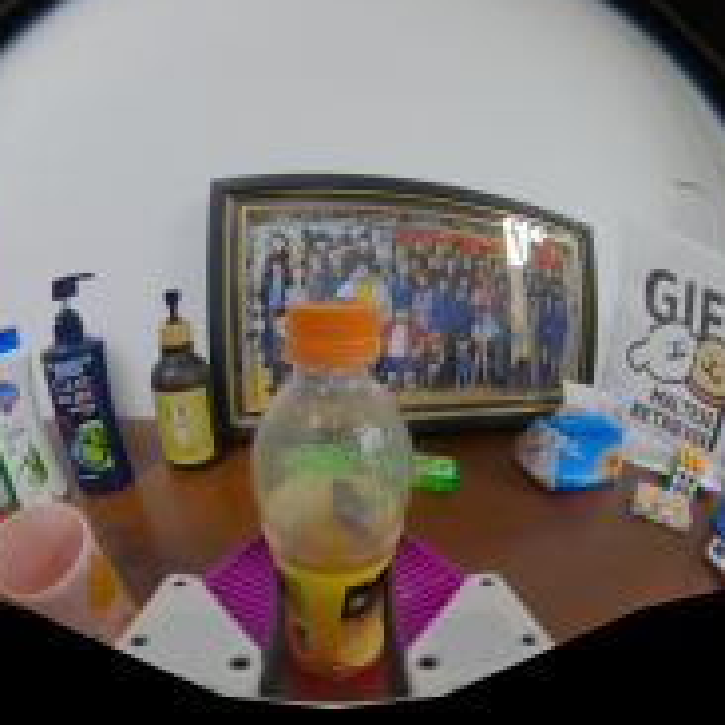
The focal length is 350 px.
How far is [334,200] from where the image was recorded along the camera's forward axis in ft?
1.385

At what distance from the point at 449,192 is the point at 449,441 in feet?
1.149

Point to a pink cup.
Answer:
(53, 564)

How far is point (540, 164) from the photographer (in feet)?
1.622

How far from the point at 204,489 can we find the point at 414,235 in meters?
0.414

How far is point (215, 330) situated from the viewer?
402 mm

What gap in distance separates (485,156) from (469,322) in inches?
11.76

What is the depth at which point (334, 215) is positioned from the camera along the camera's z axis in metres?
0.431

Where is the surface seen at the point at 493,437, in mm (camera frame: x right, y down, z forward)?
(195, 107, 479)

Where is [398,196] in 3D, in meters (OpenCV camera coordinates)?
(0.051, -0.224, 0.426)

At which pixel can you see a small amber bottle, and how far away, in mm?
(184, 390), 330 mm

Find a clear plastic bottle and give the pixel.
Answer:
[330, 469]

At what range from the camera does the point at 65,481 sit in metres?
0.274

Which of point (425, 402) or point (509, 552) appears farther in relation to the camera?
point (425, 402)

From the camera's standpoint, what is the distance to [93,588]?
110mm

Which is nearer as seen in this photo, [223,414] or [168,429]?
[168,429]

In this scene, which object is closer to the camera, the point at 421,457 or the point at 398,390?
the point at 421,457

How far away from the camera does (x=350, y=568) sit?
9.1cm

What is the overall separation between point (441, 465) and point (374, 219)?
32.2 centimetres

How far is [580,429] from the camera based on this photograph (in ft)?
1.116

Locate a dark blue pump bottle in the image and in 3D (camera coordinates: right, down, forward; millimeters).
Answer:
[81, 398], at (-279, 29, 259)
